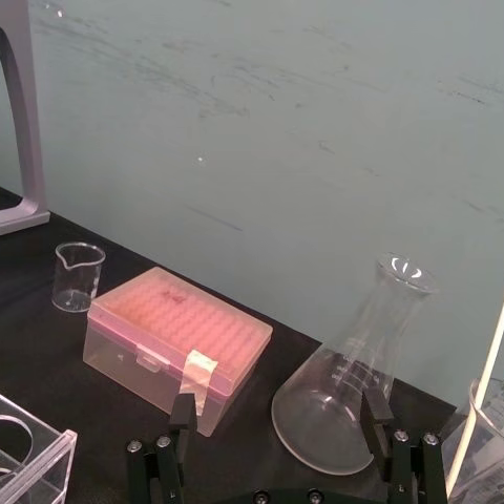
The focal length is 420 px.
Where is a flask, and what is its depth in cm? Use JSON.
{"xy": [356, 368], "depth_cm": 26.8}
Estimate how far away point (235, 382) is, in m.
0.270
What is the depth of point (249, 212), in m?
0.701
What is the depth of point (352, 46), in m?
0.575
